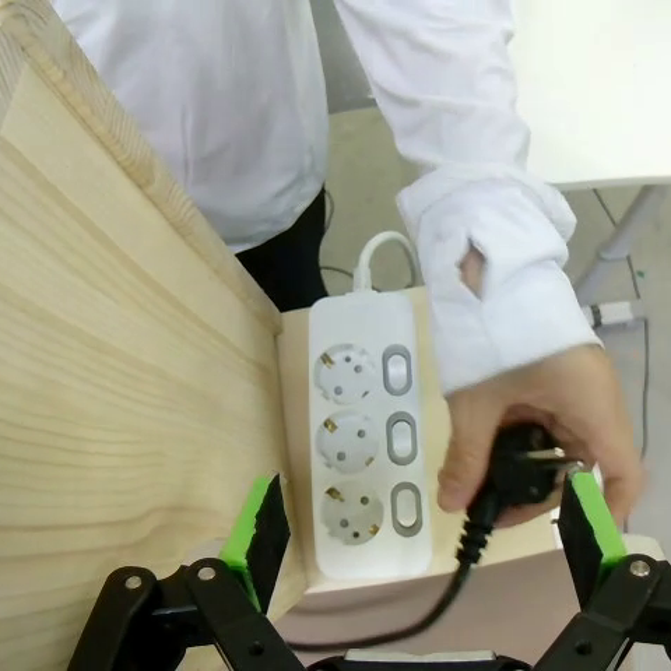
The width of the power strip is 2.7 in.
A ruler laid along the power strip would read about 6.9 in.
